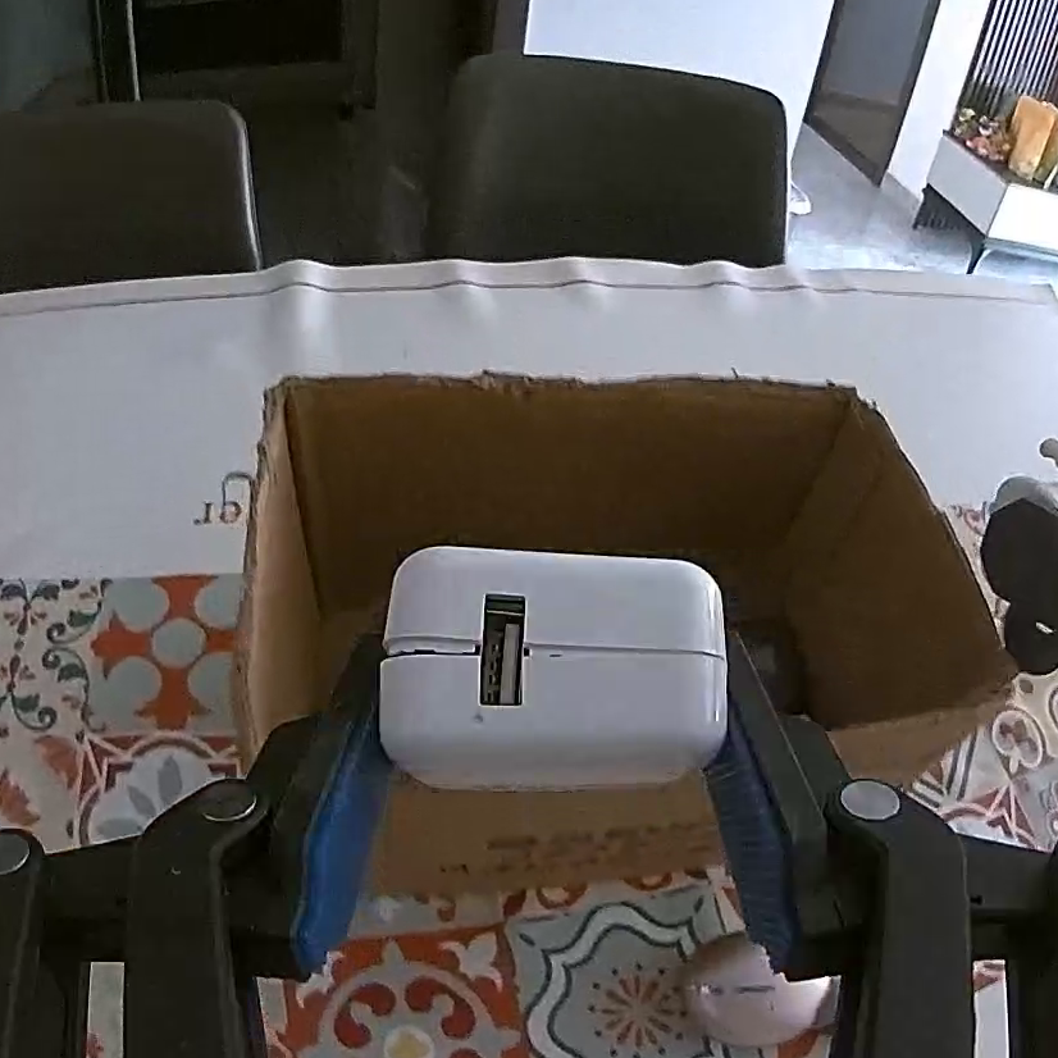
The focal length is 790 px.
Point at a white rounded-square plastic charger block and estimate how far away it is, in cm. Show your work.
Pixel: (556, 667)
Edge pixels: (381, 667), (724, 674)
Span in pixels = √((724 - 381)² + (674 - 667)²) = 343 px
Real span ≈ 4.2 cm
Depth = focal length · real span / span in pixels = 790 · 4.2 / 343 = 9.7 cm
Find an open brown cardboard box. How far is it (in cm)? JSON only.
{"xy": [889, 559], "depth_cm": 29.1}
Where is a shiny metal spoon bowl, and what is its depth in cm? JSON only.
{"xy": [748, 988], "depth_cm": 24.7}
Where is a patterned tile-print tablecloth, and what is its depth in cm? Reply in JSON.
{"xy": [415, 1033], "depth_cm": 24.5}
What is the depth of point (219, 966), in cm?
5.1
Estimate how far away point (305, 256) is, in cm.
192.7
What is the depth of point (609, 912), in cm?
29.2
